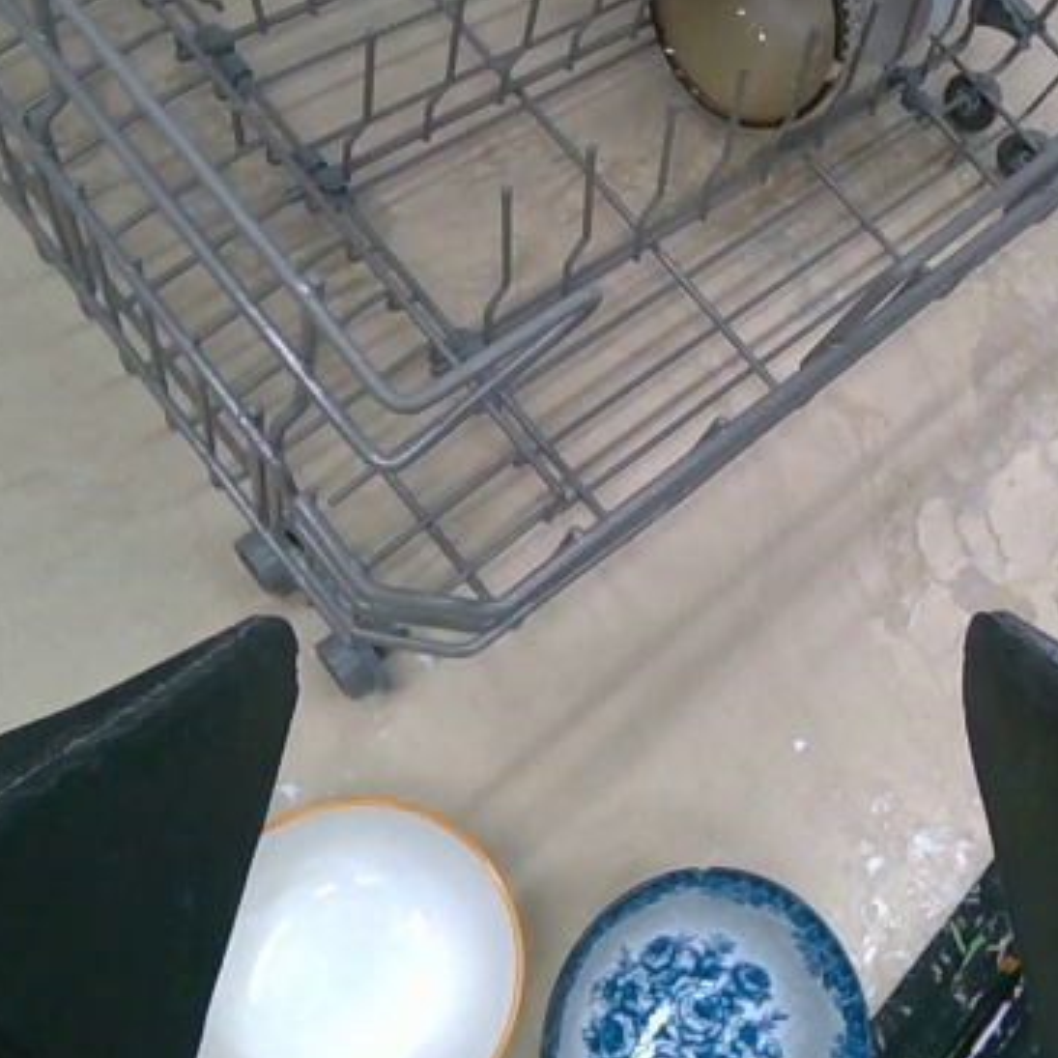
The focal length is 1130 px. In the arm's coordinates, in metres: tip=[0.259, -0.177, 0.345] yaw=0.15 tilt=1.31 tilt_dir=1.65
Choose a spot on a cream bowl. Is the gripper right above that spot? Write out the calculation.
Cream bowl: pixel (357, 969)
Where the gripper would land: (442, 877)
Gap right in the image ≈ -0.025 m
Gap up in the image ≈ -0.030 m
Image right, in the arm's axes = (cos(yaw), sin(yaw)) = (cos(0.15), sin(0.15)) = (0.989, 0.149)
Image up, in the arm's axes = (-sin(yaw), cos(yaw)) = (-0.149, 0.989)
Move = gap right * image right + gap up * image up = -0.025 * (0.989, 0.149) + (-0.030) * (-0.149, 0.989) = (-0.020, -0.033) m
New position = tip + move = (0.259, -0.177) + (-0.020, -0.033) = (0.239, -0.210) m
Length of the move = sqrt((-0.020)^2 + (-0.033)^2) = 0.039 m
Lined up (within 0.02 m)? 0.039 >= 0.02, so no
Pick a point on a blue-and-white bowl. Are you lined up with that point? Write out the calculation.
Blue-and-white bowl: pixel (705, 1015)
Where the gripper would land: (442, 877)
Gap right in the image ≈ 0.107 m
Gap up in the image ≈ -0.044 m
Image right, in the arm's axes = (cos(yaw), sin(yaw)) = (cos(0.15), sin(0.15)) = (0.989, 0.149)
Image up, in the arm's axes = (-sin(yaw), cos(yaw)) = (-0.149, 0.989)
Move = gap right * image right + gap up * image up = 0.107 * (0.989, 0.149) + (-0.044) * (-0.149, 0.989) = (0.112, -0.028) m
New position = tip + move = (0.259, -0.177) + (0.112, -0.028) = (0.371, -0.205) m
Length of the move = sqrt(0.112^2 + (-0.028)^2) = 0.115 m
Lined up (within 0.02 m)? 0.115 >= 0.02, so no
